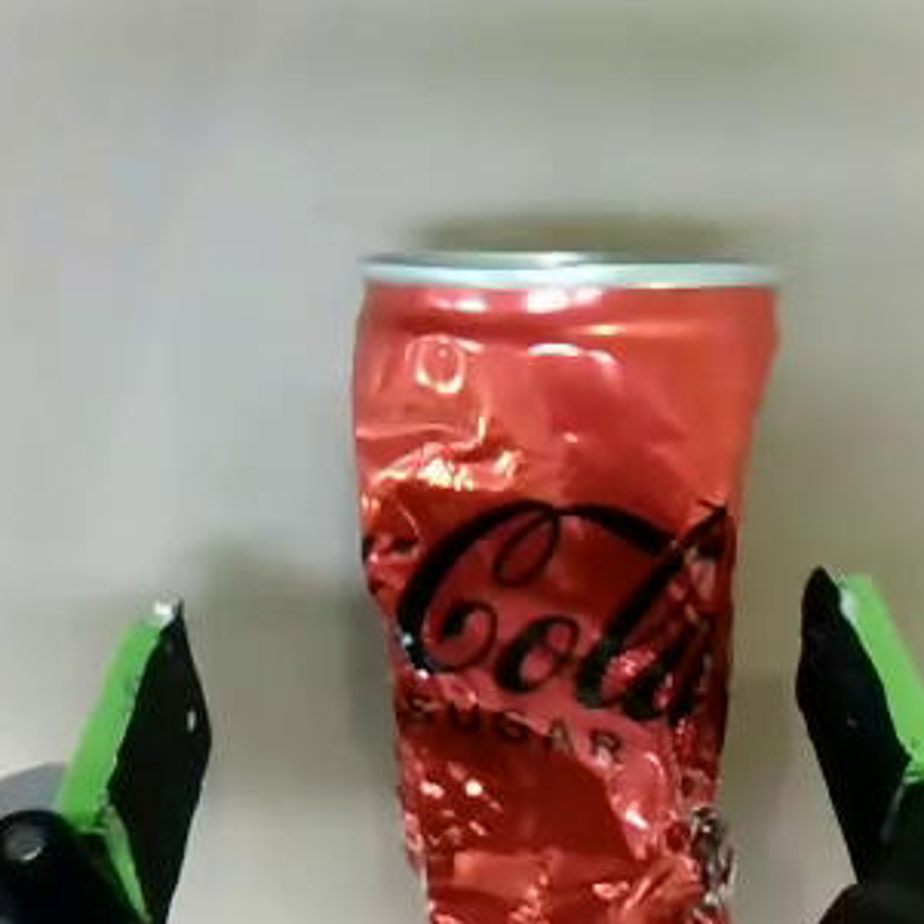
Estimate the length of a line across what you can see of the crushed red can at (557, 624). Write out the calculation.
Real size ≈ 4.0 cm
Edge pixels: (388, 619), (729, 631)
Apparent size = √((729 − 388)² + (631 − 619)²) = 341 px
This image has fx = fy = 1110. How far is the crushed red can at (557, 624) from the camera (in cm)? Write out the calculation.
Depth = focal length × real size ÷ apparent size = 1110 × 4.0 ÷ 341 = 13.0 cm
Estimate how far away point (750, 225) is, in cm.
14.5
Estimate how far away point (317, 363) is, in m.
0.151
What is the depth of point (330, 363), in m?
0.151
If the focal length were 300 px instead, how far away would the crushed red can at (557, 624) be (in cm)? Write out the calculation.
Depth = focal length × real size ÷ apparent size = 300 × 4.0 ÷ 341 = 3.5 cm
